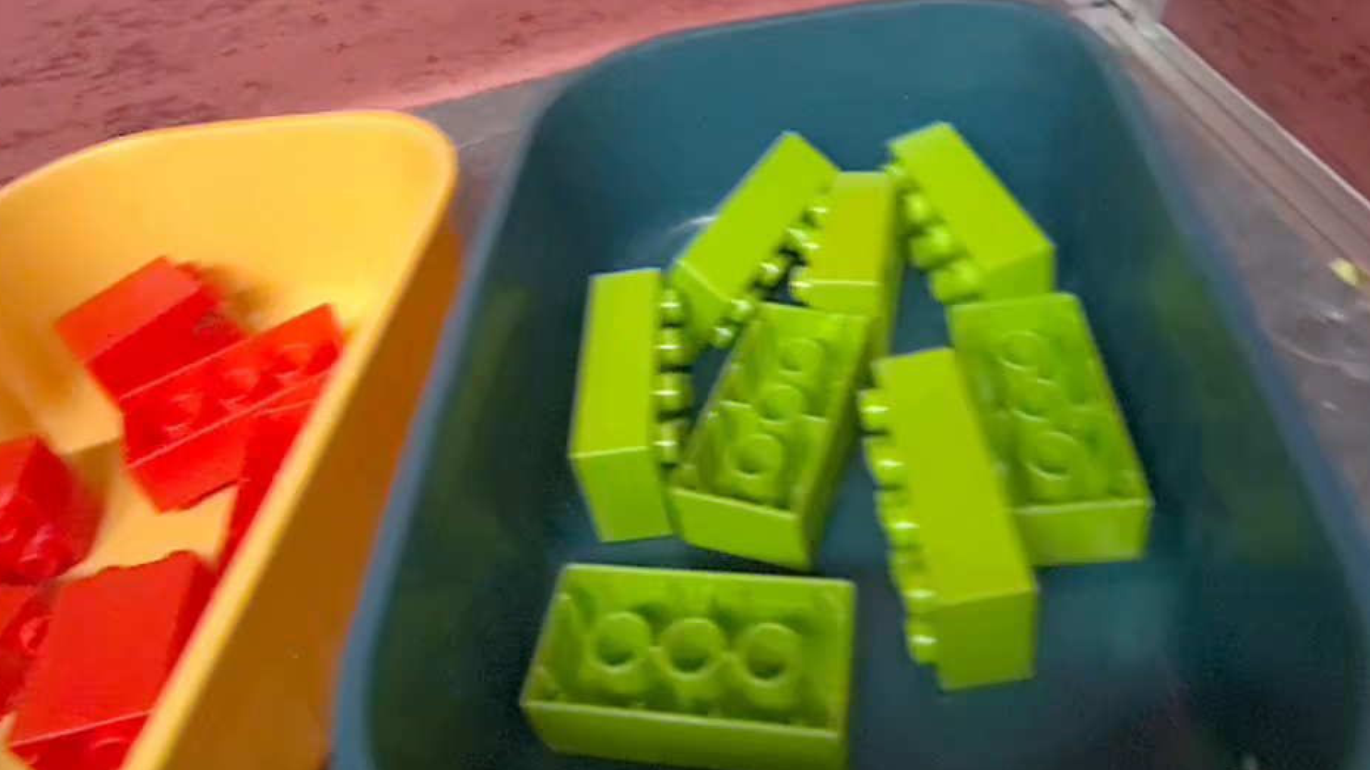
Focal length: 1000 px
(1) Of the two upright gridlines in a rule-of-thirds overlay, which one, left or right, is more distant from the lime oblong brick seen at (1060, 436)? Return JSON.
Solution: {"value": "left"}
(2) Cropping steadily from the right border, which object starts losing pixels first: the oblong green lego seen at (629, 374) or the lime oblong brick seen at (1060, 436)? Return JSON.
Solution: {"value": "the lime oblong brick"}
